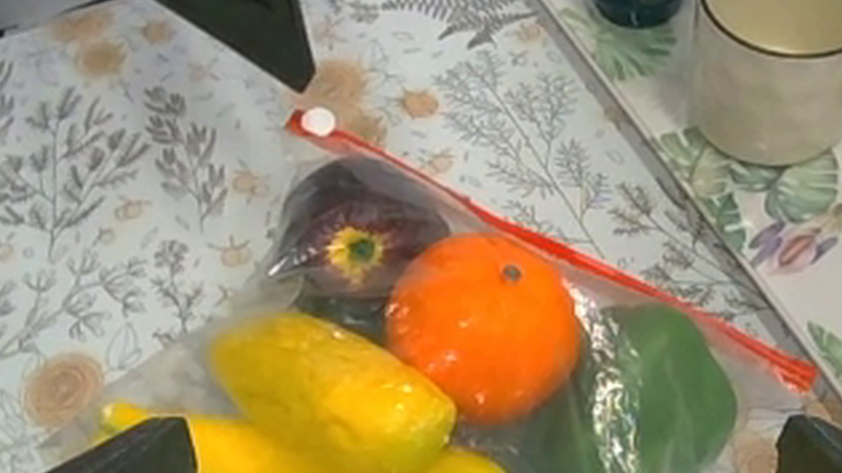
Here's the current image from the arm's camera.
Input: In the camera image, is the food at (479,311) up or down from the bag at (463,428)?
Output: up
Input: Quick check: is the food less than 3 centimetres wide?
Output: no
